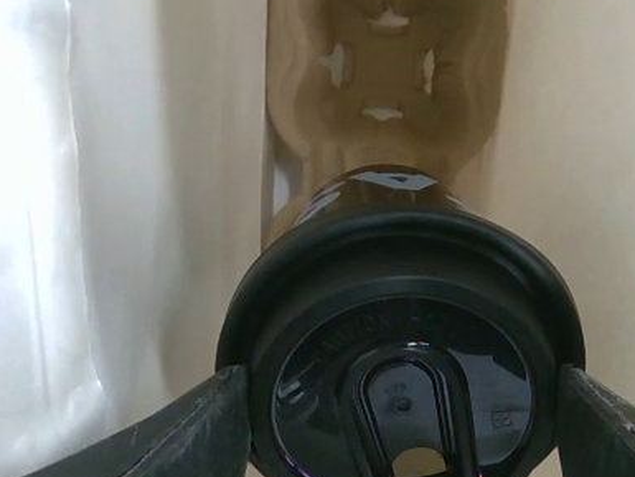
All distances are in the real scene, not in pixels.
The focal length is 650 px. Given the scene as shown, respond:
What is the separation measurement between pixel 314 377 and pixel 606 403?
65mm

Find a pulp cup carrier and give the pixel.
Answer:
(388, 51)

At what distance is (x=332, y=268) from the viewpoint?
141 mm

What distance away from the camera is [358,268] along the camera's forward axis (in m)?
0.14

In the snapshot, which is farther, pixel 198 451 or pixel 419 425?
pixel 419 425

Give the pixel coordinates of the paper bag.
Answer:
[614, 116]

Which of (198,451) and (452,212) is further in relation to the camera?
(452,212)

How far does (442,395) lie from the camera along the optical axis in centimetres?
13.8

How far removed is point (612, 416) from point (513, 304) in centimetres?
4.3

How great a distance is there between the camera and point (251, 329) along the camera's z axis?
14.8 cm

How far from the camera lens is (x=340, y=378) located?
14.0 centimetres

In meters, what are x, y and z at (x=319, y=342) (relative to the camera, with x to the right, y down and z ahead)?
(0.001, 0.022, 0.139)

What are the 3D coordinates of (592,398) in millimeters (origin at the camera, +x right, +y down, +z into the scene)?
(45, 26, 100)

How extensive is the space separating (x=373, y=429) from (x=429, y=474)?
17mm

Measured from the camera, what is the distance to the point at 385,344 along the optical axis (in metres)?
0.14

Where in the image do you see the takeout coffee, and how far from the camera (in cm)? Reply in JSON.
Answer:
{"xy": [403, 388], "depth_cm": 13.9}

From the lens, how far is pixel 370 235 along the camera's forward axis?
0.472 ft

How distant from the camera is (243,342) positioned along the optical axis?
0.15 meters
